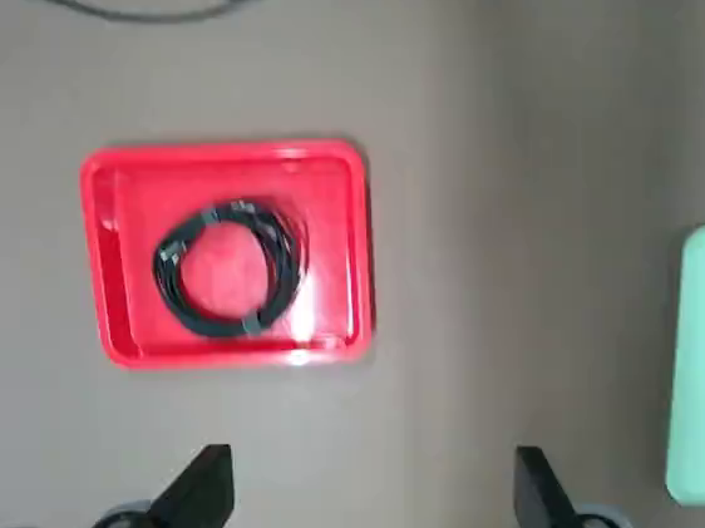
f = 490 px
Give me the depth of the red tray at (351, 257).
61.9 centimeters.
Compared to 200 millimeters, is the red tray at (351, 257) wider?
Yep.
